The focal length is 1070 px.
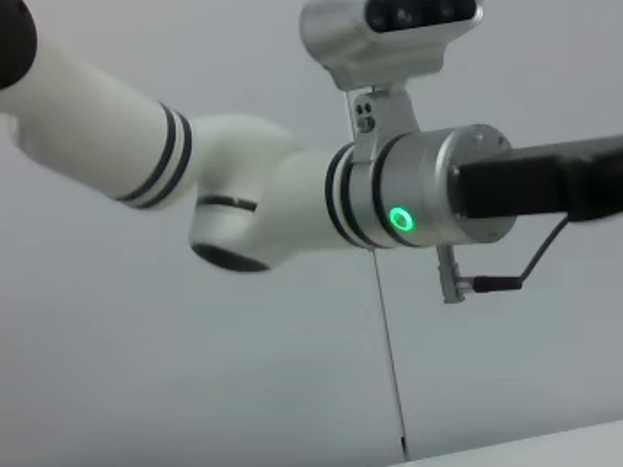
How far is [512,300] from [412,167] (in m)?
0.375

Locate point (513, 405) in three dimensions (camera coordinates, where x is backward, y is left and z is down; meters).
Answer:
(-0.875, -0.167, 0.142)

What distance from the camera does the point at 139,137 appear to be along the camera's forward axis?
578 mm

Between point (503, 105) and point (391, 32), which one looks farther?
point (503, 105)

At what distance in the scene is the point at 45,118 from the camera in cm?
54.7

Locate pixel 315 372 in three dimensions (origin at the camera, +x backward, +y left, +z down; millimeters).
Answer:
(-861, -3, 111)

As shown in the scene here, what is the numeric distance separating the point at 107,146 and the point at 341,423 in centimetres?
38.0

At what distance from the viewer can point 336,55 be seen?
523 millimetres

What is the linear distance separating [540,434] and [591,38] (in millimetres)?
326

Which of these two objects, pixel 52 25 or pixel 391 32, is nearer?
pixel 391 32

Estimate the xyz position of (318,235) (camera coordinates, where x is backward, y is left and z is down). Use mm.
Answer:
(-581, -4, 1)

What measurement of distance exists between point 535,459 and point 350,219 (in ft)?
1.219

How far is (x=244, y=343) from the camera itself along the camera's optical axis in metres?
0.857

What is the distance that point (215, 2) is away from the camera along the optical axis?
83.1cm

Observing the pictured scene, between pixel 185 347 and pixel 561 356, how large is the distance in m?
0.307

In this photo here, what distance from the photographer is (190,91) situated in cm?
83.6

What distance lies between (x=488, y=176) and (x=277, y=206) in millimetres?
141

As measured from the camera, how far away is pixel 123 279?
849mm

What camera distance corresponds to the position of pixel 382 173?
535mm

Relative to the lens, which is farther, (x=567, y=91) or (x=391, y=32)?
(x=567, y=91)

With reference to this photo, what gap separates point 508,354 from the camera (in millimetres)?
871
